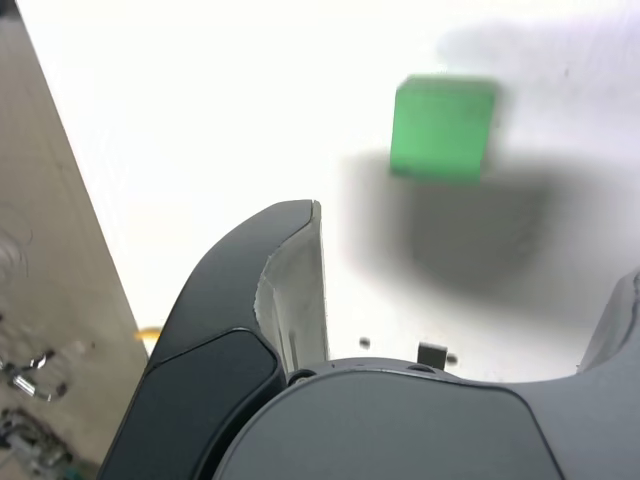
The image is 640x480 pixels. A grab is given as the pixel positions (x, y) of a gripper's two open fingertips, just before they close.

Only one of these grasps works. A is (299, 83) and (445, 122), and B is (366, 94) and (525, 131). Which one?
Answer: B

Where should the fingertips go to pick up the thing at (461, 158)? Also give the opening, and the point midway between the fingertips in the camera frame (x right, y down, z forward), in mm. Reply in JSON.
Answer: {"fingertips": [[377, 120], [510, 131]], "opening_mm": 65, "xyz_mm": [63, -58, 197]}

